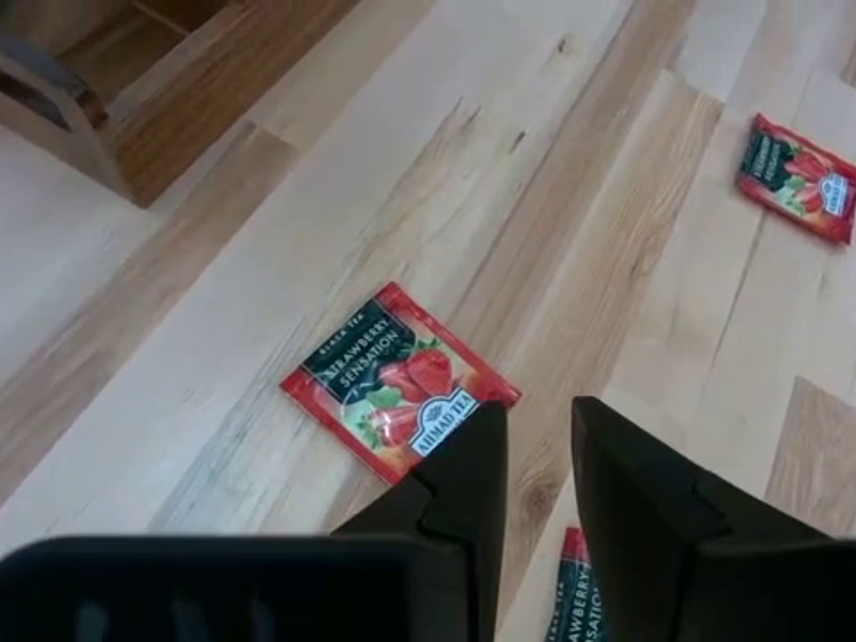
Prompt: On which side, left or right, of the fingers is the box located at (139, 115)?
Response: The lateral correction needed for the box located at (139, 115) is to the left.

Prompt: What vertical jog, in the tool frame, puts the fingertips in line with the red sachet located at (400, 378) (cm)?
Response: The TCP, moving up or down in the gripper's own frame to center on the red sachet located at (400, 378), needs to go 4.7 cm down.

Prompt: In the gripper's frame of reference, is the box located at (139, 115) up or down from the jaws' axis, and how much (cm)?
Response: The TCP, moving up or down in the gripper frame to center on the box located at (139, 115), needs to go 5.7 cm up.

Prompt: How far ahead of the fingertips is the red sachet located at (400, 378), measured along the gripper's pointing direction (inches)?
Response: The approach-axis offset between the TCP and the red sachet located at (400, 378) is 4.8 in.

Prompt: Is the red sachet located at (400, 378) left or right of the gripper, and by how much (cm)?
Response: Seen from the wrist camera, the red sachet located at (400, 378) is offset from the fingertips by 4.8 cm to the left.

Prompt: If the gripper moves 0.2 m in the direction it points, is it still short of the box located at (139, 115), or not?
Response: no

